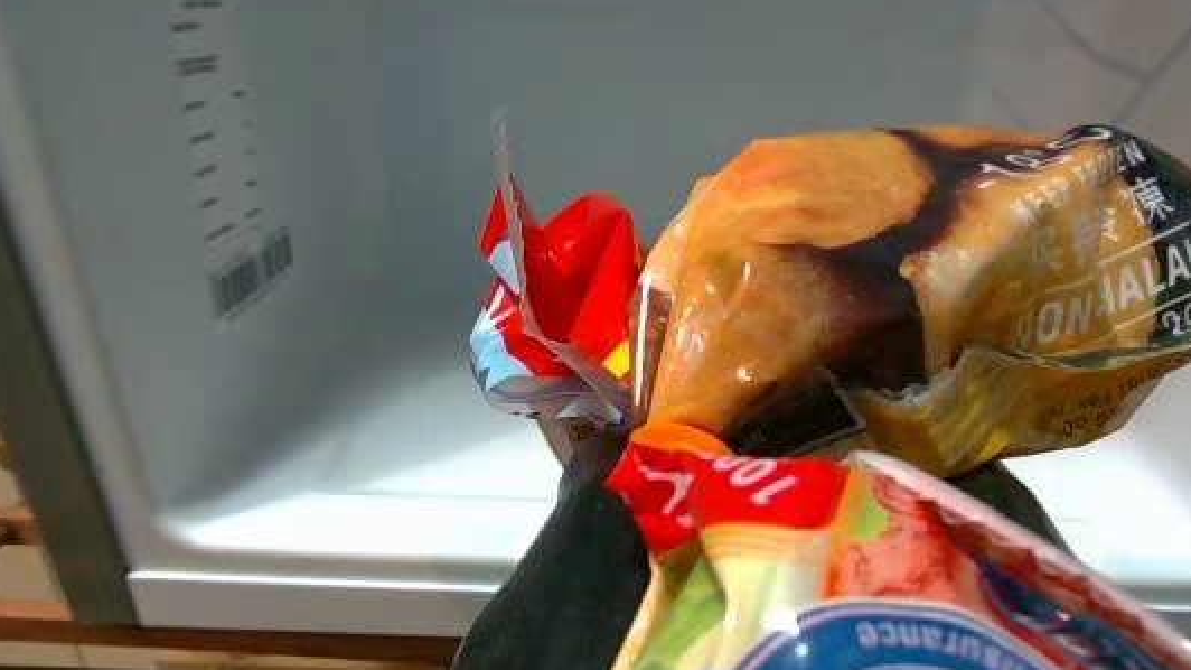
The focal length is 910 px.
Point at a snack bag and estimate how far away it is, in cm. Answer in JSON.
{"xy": [941, 296], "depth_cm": 6.9}
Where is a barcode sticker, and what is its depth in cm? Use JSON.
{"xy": [249, 247], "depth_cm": 33.4}
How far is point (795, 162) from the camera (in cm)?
8.1
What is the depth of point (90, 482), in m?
0.27
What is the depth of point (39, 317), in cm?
24.6
